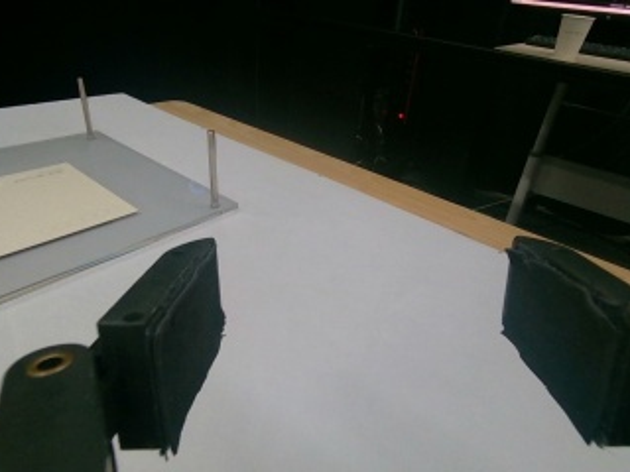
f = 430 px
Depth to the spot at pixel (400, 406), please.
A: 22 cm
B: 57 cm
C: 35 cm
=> A
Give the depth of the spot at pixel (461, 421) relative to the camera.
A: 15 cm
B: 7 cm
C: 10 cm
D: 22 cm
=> D
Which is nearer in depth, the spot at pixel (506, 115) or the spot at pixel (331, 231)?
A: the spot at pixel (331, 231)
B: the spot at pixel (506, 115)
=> A
